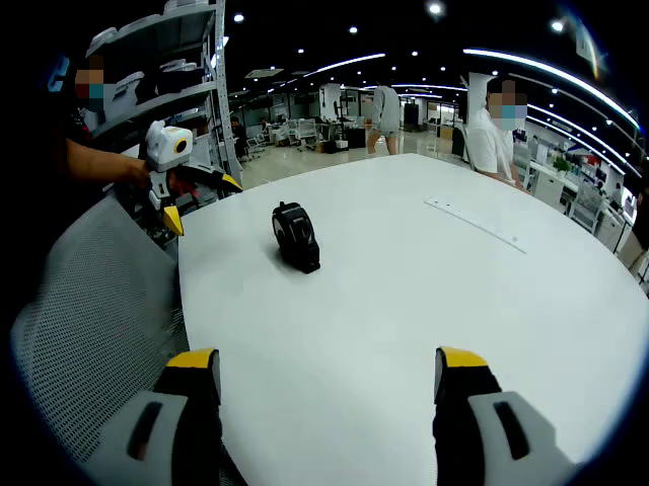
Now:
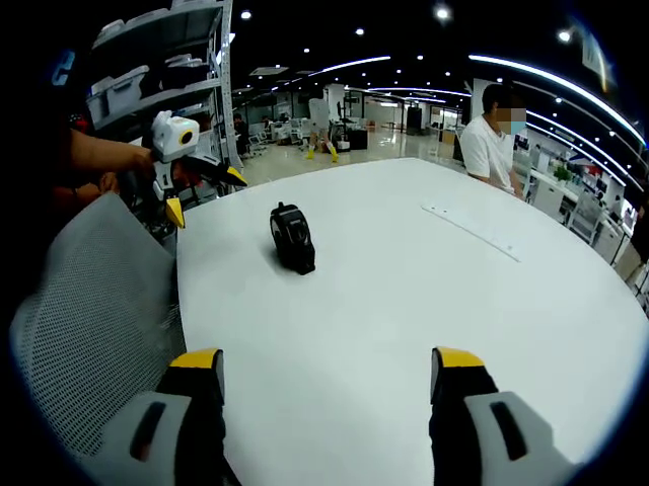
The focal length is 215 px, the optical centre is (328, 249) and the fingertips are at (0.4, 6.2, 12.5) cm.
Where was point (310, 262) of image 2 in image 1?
[315, 260]
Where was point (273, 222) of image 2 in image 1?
[275, 221]
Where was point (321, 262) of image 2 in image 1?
[325, 260]
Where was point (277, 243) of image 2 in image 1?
[280, 242]
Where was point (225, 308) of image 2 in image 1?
[229, 309]
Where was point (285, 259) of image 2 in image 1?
[288, 258]
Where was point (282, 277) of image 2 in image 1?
[286, 276]
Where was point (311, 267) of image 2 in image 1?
[316, 266]
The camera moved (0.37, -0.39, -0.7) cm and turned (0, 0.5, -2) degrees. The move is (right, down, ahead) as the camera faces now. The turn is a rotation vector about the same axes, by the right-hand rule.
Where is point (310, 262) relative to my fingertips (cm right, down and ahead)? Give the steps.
Same point in image 1: (315, 260)
Lens distortion: small
Without the rotation = (315, 260) rotated by (0, -0.5, 2) degrees = (313, 260)
Disparity in x = 313 - 310 = 3 px, too small to triangulate
Estimated depth ~ 33.2 cm
Right of the camera = (x - centre x) * depth / focal length = (310 - 328) * 33.2 / 215 = -2.8 cm
Down from the camera = (y - centre y) * depth / focal length = (262 - 249) * 33.2 / 215 = 2.0 cm
From the fingertips = (right, down, depth) - fingertips = (-2.8, 2.0, 33.2) - (0.4, 6.2, 12.5) = (-3.2, -4.2, 20.7) cm
If I closed now, would that point be between the fingertips? no
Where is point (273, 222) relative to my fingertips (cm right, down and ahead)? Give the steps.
Same point in image 1: (275, 221)
Lens distortion: small
Without the rotation = (275, 221) rotated by (0, -0.5, 2) degrees = (274, 219)
Disparity in y = 219 - 222 = -3 px, too small to triangulate
Estimated depth ~ 33.4 cm
Right of the camera ~ -8.9 cm
Down from the camera ~ -4.4 cm
From the fingertips = (right, down, depth) - fingertips = (-8.9, -4.4, 33.4) - (0.4, 6.2, 12.5) = (-9.3, -10.6, 20.9) cm
If I closed now, would that point be between the fingertips? no
